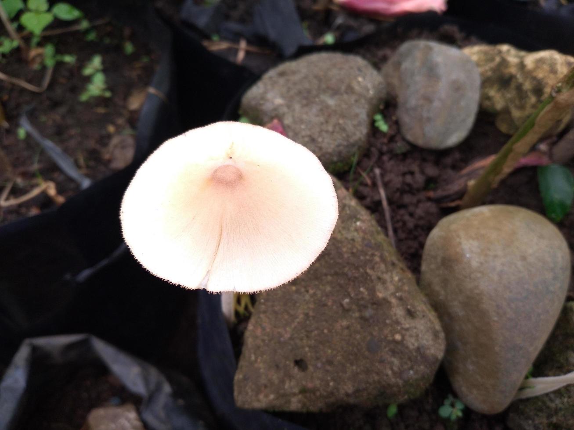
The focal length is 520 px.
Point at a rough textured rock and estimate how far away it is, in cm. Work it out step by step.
Pixel: (341, 328)
Opposite edges: (247, 407), (407, 270)
Size in pixels = sqrt((407 - 247)**2 + (407 - 270)**2) = 211 px
Physical size ~ 10.2 cm
Depth = focal length * physical size / size in pixels = 520 * 10.2 / 211 = 25.1 cm
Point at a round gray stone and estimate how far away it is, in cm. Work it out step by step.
Pixel: (320, 104)
Opposite edges: (247, 91), (374, 112)
Size in pixels = sqrt((374 - 247)**2 + (112 - 91)**2) = 129 px
Physical size ~ 7.5 cm
Depth = focal length * physical size / size in pixels = 520 * 7.5 / 129 = 30.2 cm
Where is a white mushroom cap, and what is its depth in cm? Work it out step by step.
Pixel: (228, 209)
Opposite edges: (120, 216), (337, 203)
Size in pixels = sqrt((337 - 120)**2 + (216 - 203)**2) = 217 px
Physical size ~ 8.5 cm
Depth = focal length * physical size / size in pixels = 520 * 8.5 / 217 = 20.4 cm
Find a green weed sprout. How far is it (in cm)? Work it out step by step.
Pixel: (95, 80)
Opposite edges: (94, 97), (96, 54)
Size in pixels = sqrt((96 - 94)**2 + (97 - 54)**2) = 43 px
Physical size ~ 3.0 cm
Depth = focal length * physical size / size in pixels = 520 * 3.0 / 43 = 36.3 cm
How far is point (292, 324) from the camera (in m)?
0.255
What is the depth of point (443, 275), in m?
0.265
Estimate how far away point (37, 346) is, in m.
0.294
